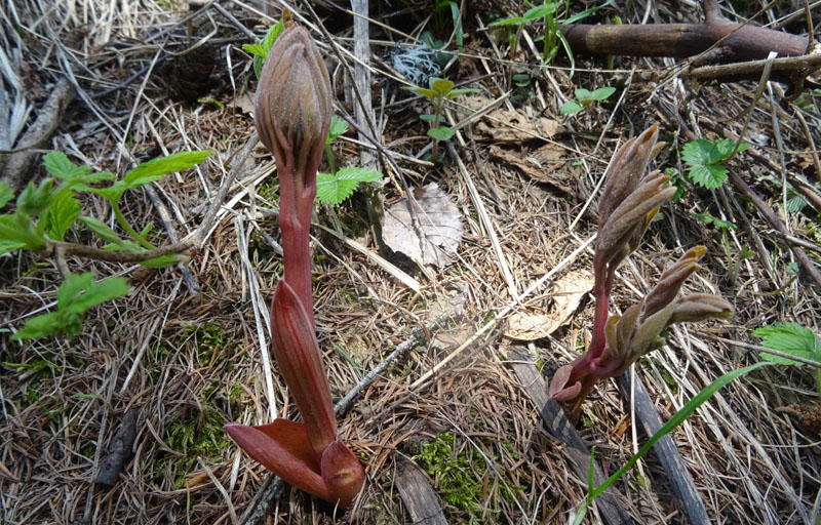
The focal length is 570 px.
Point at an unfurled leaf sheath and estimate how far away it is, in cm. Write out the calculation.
Position in the image: (303, 367)
Endpoints: (280, 281), (325, 447)
Size in the image = sqrt((325 - 280)^2 + (447 - 281)^2) = 172 px
Physical size ≈ 5.5 cm
Depth = focal length * physical size / size in the image = 570 * 5.5 / 172 = 18.2 cm
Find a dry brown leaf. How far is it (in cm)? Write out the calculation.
Position in the image: (556, 313)
Endpoints: (511, 338), (591, 277)
Size in the image = sqrt((591 - 511)^2 + (338 - 277)^2) = 101 px
Physical size ≈ 4.4 cm
Depth = focal length * physical size / size in the image = 570 * 4.4 / 101 = 24.8 cm
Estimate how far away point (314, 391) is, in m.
0.18
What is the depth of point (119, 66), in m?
0.32
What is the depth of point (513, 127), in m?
0.30
